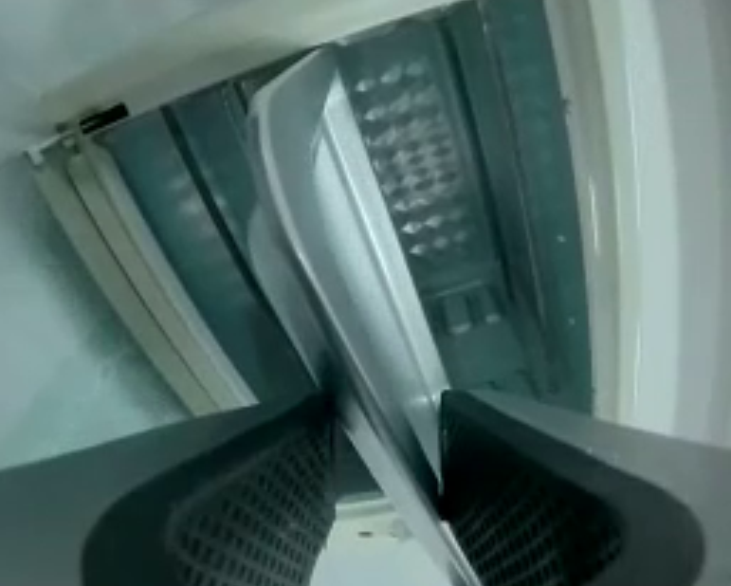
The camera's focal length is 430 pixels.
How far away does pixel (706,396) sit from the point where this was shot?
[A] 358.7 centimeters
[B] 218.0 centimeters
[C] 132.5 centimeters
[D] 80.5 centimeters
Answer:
[D] 80.5 centimeters
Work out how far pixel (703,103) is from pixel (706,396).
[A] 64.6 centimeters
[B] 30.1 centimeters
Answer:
[A] 64.6 centimeters
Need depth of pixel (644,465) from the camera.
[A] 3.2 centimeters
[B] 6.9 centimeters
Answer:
[B] 6.9 centimeters
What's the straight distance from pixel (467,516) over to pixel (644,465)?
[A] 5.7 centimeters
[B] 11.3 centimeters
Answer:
[A] 5.7 centimeters
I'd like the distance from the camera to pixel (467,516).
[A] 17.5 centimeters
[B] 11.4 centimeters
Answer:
[B] 11.4 centimeters
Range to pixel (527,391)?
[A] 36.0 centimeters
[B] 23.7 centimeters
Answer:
[A] 36.0 centimeters
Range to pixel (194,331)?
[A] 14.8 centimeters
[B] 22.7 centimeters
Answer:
[B] 22.7 centimeters
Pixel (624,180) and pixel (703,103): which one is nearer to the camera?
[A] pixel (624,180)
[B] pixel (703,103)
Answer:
[A] pixel (624,180)
